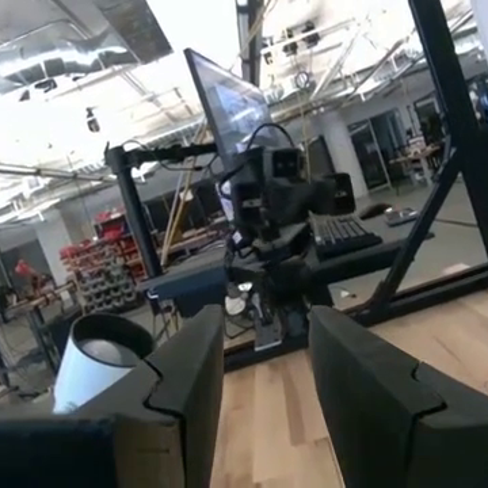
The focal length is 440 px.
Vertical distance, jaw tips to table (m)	0.264
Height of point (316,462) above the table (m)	0.000
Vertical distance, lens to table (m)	0.302
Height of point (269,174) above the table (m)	0.283
